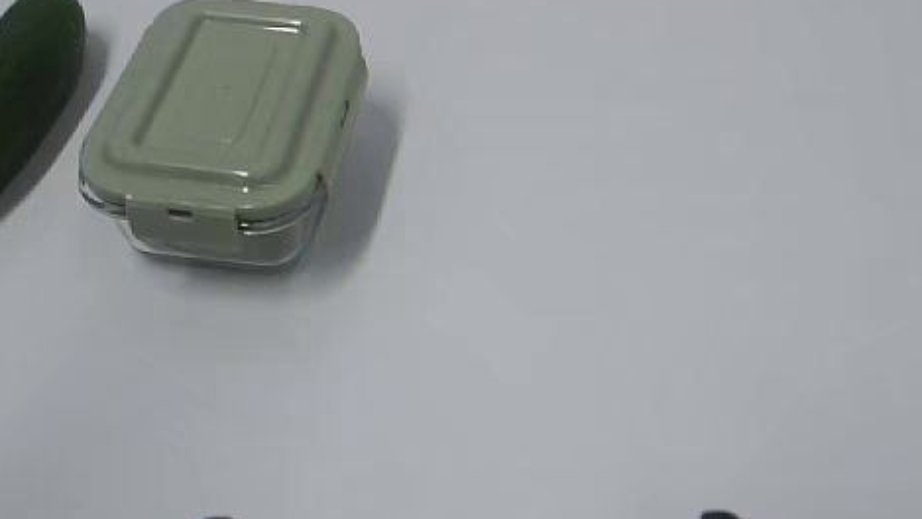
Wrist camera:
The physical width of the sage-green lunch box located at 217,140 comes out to 10.4 cm.
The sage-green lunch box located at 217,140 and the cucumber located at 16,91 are 12.6 cm apart.
